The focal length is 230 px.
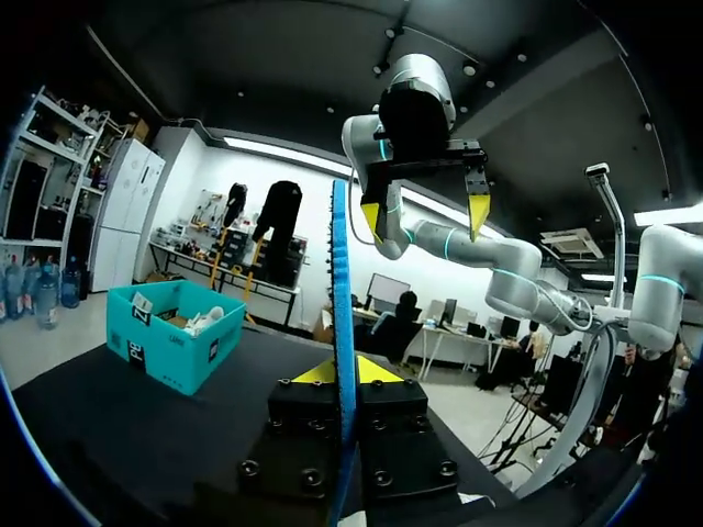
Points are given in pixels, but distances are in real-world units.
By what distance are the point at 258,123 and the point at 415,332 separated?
3543 millimetres

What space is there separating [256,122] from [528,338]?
18.331 feet

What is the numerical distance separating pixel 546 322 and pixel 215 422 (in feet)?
2.824

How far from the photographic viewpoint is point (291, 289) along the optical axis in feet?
9.347

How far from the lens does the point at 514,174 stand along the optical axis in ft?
8.679

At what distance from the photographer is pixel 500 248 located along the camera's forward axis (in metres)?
0.476

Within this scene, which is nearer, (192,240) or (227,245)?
(227,245)

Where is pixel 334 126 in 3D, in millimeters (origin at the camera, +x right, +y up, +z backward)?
(-227, 2128, -2994)

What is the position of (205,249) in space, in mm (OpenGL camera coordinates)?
(-2102, 285, -2923)

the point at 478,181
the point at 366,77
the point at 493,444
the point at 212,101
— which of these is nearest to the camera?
the point at 478,181

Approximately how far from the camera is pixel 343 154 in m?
3.023

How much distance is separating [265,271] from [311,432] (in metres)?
2.921

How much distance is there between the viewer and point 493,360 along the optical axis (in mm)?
3336

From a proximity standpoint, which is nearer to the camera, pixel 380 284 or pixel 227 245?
pixel 227 245

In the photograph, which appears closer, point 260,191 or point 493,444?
point 493,444

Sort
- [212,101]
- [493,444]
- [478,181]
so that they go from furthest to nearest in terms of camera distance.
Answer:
[212,101], [493,444], [478,181]

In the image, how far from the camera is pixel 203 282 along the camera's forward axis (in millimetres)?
3106

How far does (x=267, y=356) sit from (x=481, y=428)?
2303 mm

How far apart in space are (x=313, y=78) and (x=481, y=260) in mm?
2922

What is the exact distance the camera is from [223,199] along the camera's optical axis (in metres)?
3.086

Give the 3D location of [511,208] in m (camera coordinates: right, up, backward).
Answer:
(2.906, 1.102, -3.333)

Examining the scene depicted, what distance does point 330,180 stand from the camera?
3340 mm

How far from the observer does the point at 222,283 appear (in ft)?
10.340
